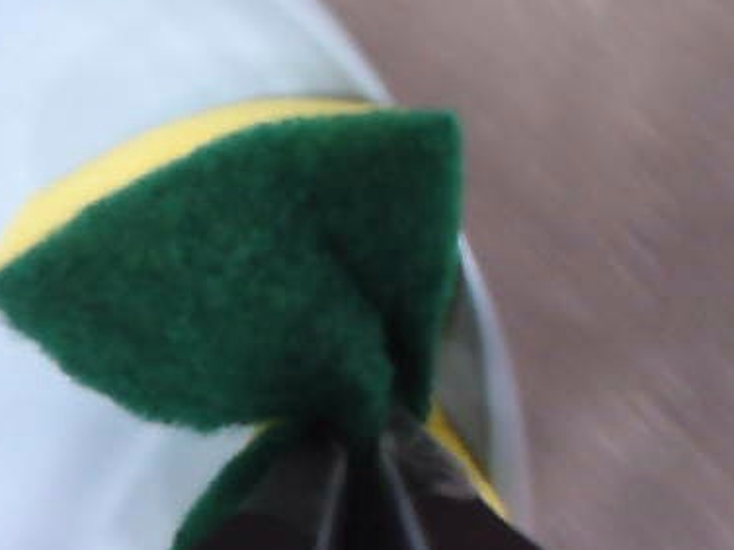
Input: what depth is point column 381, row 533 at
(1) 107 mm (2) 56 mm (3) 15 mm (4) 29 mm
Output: 1
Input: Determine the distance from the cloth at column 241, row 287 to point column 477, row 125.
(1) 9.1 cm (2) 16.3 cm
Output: 2
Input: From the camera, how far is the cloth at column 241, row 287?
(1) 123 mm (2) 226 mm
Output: 1
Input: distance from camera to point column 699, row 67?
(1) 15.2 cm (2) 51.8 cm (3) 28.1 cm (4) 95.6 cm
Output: 3
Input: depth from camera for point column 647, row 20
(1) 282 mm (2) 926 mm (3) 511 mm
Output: 1
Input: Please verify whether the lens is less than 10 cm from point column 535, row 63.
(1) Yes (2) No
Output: 2
